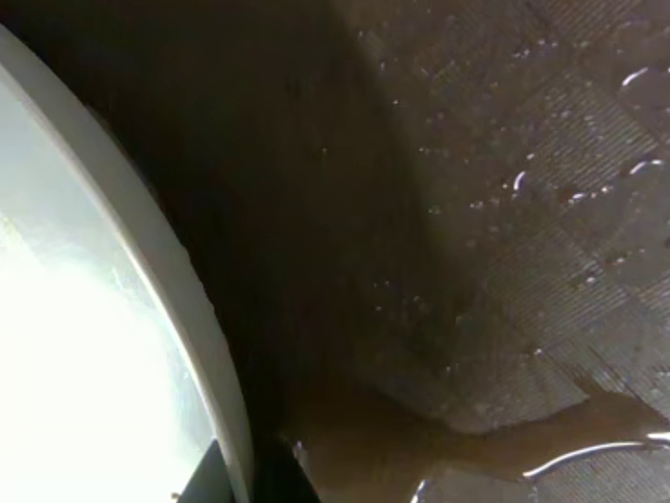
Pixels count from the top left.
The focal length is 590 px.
Distance of point (x=146, y=487) from the lens, in m? Tell me briefly.
Answer: The distance between the lens and point (x=146, y=487) is 0.110m.
camera to point (x=35, y=108) distance pls
[m] Tell me briefly.
Answer: The depth of point (x=35, y=108) is 0.079m.
please estimate depth for point (x=289, y=193)
[m] Tell me briefly.
Answer: By my estimate, point (x=289, y=193) is 0.080m from the camera.
Point (x=360, y=309) and point (x=137, y=307): distance, in m? Use a full sentence.
Answer: The segment joining point (x=360, y=309) and point (x=137, y=307) has a length of 0.037m.
What's the camera depth reading for point (x=327, y=318), in m? Tell me briefly.
Answer: The photo places point (x=327, y=318) at a depth of 0.086m.
Estimate the distance from the camera to point (x=471, y=169). [m] Use a full sentence.
Answer: The distance from the camera to point (x=471, y=169) comes out to 0.073m.
For this image, determine the depth of point (x=137, y=307). [m] Tell me briefly.
Answer: The photo places point (x=137, y=307) at a depth of 0.094m.
